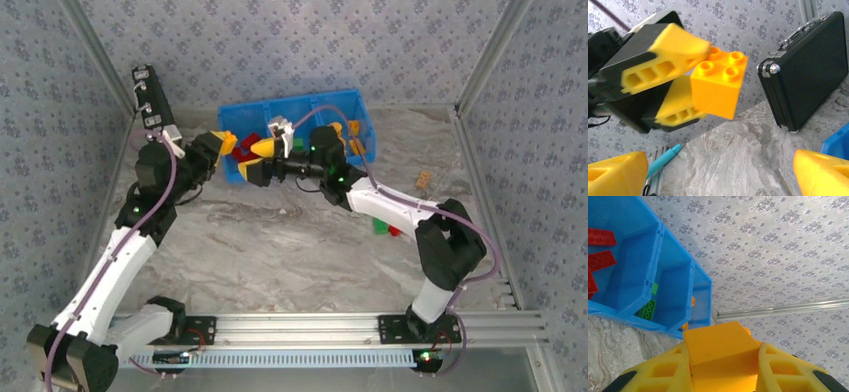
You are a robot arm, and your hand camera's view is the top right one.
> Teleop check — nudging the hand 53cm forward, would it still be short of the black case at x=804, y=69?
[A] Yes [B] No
B
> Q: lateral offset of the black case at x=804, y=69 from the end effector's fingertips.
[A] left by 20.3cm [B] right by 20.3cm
B
